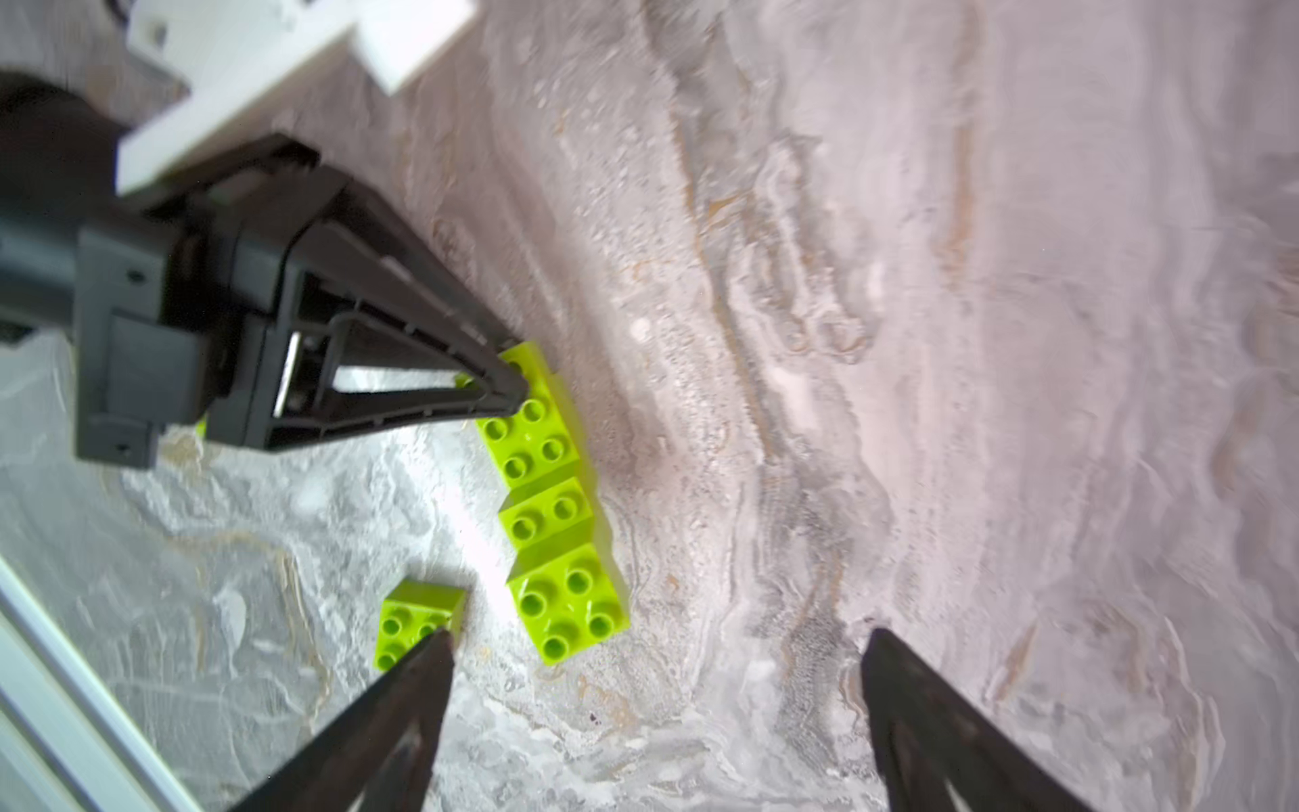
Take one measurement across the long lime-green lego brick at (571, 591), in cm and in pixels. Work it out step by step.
Physical size ≈ 3.3 cm
Edge pixels: (520, 615), (617, 570)
Apparent size = √((617 - 520)² + (615 - 570)²) = 107 px
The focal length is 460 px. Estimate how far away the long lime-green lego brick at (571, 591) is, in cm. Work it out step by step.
Distance from the camera = focal length × physical size / apparent size = 460 × 3.3 / 107 = 14.2 cm
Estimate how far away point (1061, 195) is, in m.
0.223
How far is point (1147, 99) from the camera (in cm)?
22.1
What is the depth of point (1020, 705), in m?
0.254
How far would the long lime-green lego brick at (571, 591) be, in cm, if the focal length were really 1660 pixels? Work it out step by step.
Distance from the camera = focal length × physical size / apparent size = 1660 × 3.3 / 107 = 51.2 cm
